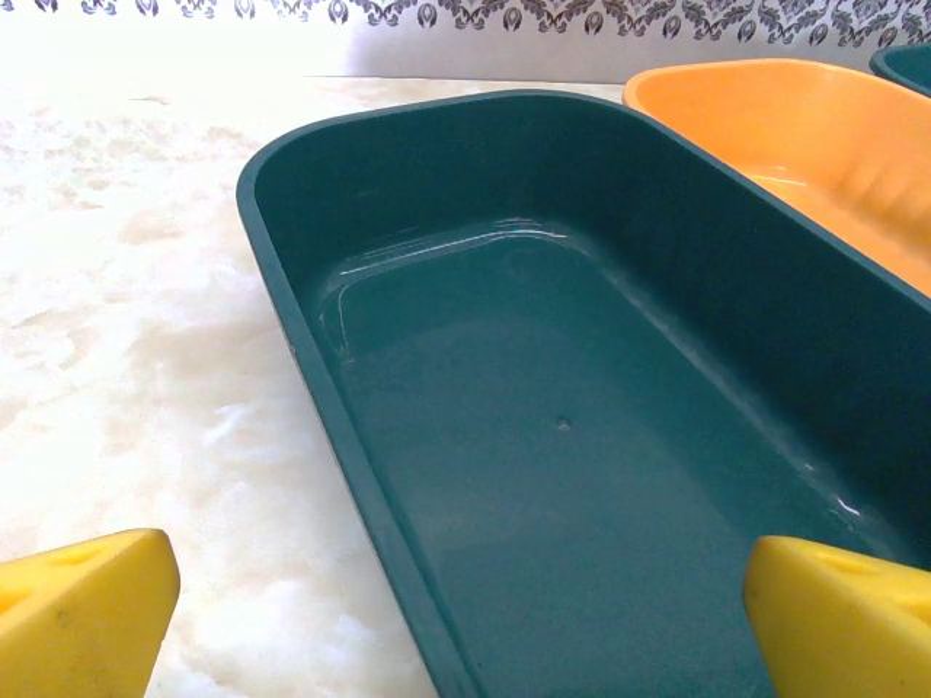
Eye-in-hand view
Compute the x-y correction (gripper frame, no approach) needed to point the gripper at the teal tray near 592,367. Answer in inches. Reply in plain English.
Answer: In gripper coordinates, pointing the fingers straight at the teal tray near 592,367 calls for a shift of 2.0in right and 1.1in down.
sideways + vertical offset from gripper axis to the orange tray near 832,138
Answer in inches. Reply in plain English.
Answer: To center the orange tray near 832,138 on the tool axis, the gripper moves 8.2in right and 1.6in up.
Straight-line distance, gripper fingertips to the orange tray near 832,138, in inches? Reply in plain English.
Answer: The distance from the fingertips to the orange tray near 832,138 is 13.4in.
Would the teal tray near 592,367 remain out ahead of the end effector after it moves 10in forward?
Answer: no
